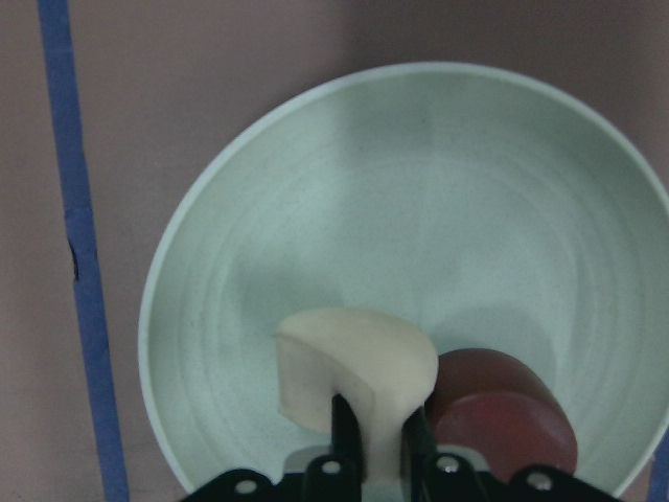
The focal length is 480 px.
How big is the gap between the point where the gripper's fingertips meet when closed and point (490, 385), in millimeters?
42

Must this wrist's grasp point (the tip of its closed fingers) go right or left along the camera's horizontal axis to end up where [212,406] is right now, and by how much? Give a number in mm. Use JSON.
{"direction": "left", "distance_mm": 60}

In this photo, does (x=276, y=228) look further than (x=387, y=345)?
Yes

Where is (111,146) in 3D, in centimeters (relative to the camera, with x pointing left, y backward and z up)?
(8.1, -17.2, 3.7)

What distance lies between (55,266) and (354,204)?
0.114 m

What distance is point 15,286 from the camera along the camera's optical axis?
180mm

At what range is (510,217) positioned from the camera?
0.607 ft

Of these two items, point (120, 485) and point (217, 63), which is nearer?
point (217, 63)

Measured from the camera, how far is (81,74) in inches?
6.55

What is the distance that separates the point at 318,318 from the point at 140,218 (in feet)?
0.247

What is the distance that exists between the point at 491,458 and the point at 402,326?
55 millimetres

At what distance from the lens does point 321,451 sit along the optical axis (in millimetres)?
125

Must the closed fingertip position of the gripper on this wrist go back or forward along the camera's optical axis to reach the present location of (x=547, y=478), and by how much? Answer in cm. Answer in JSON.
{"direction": "back", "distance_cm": 5.6}

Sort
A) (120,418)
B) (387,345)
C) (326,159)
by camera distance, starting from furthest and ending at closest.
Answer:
(120,418)
(326,159)
(387,345)

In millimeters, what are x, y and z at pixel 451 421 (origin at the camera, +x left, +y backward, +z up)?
(-37, -161, -57)

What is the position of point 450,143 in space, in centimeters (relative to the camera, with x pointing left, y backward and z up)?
(-4.0, -17.5, 3.9)

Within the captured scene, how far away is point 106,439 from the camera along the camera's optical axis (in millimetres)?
196

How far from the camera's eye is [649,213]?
0.170 meters

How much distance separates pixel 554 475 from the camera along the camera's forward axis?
105mm

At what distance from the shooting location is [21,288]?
18.0cm

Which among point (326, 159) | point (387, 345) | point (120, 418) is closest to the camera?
point (387, 345)

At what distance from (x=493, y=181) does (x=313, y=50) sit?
0.081 meters

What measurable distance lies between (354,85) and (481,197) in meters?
0.067

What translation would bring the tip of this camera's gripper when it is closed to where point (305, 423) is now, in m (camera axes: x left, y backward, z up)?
(0.024, -0.010, -0.002)

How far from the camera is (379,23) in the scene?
0.170 metres

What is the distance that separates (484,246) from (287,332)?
0.269 feet

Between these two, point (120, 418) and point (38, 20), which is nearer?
point (38, 20)
